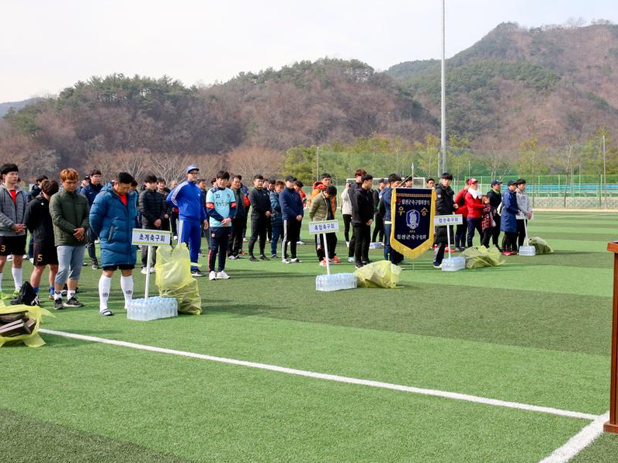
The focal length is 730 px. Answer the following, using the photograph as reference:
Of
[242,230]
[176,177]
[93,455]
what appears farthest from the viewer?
[176,177]

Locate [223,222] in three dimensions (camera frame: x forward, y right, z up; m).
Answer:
(12.85, -1.50, 0.15)

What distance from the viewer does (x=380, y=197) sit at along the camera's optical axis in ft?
53.6

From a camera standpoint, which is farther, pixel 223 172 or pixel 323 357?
pixel 223 172

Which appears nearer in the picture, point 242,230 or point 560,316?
point 560,316

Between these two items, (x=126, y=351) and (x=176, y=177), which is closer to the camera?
(x=126, y=351)

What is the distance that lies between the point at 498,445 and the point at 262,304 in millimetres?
5910

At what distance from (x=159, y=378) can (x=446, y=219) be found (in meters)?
8.77

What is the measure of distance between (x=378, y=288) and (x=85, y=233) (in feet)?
14.9

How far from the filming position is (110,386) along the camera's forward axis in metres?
5.94

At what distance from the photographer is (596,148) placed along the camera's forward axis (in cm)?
6037

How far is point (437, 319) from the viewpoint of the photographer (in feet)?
28.7

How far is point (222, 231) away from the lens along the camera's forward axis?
42.6 feet

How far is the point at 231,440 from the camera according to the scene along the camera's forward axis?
466 centimetres

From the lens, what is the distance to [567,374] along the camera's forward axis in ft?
20.1

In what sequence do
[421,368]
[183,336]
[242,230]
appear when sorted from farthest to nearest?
[242,230] > [183,336] > [421,368]

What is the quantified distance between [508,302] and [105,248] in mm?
5375

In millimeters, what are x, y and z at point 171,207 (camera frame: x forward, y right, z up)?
(16946, -3169, 554)

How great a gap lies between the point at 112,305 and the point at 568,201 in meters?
42.6

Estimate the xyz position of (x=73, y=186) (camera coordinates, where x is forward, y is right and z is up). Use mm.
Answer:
(9305, -2966, 567)

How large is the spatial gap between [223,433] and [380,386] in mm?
1542

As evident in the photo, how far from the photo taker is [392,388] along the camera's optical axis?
5.79m

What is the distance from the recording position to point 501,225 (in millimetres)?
16798
